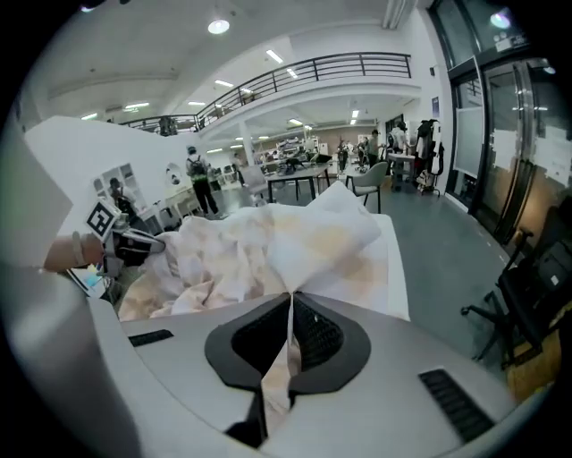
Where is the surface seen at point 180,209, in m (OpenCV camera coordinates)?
(-2.765, -0.486, 2.651)

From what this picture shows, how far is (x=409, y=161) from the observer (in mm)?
1847

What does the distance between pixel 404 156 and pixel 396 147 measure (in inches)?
24.32

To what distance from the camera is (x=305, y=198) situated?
269.7cm

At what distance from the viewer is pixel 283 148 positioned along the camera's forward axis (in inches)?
137.47

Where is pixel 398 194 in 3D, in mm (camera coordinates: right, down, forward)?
(2003, -692, 2213)

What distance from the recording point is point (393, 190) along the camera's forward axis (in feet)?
7.91

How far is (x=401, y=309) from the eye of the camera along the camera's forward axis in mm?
177

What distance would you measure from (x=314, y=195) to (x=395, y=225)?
114.3 centimetres

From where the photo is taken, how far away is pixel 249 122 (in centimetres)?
334.3

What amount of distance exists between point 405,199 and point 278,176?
7.333 ft

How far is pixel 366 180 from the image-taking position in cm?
131.9

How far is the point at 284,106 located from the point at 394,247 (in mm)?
4012

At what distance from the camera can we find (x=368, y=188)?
1.52 m

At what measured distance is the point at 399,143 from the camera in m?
2.25

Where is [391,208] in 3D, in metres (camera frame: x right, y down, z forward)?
(1.498, -0.331, 1.845)
